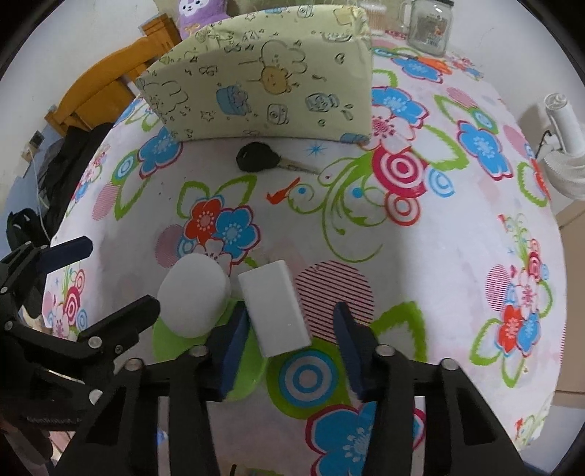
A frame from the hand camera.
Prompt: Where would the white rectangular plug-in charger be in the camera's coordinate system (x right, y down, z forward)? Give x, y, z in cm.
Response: (-0.8, 2.8, 10.7)

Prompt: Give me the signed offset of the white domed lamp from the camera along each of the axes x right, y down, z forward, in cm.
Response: (-5.9, 2.6, 12.7)

